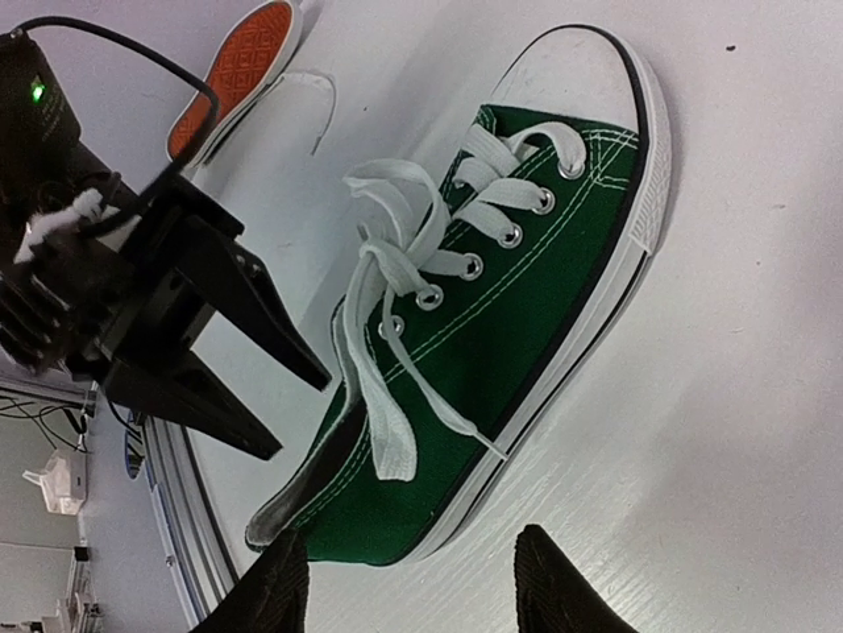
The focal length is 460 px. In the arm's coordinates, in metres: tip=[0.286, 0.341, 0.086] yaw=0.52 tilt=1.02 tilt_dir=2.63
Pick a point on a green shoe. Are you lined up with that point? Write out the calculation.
Green shoe: at (481, 297)
Spot straight below the gripper: (564, 511)
Offset right in the image ≈ -0.009 m
Offset up in the image ≈ 0.077 m
Image right, in the arm's axes = (cos(yaw), sin(yaw)) = (cos(0.52), sin(0.52)) = (0.868, 0.497)
Image up, in the arm's axes = (-sin(yaw), cos(yaw)) = (-0.497, 0.868)
Move = offset right × image right + offset up × image up = -0.009 × (0.868, 0.497) + 0.077 × (-0.497, 0.868) = (-0.046, 0.062) m
New position = tip + move = (0.286, 0.341) + (-0.046, 0.062) = (0.240, 0.403) m
Length of the move = √((-0.046)² + 0.062²) = 0.077 m
Lined up (within 0.02 m)? 0.077 ≥ 0.02, so no
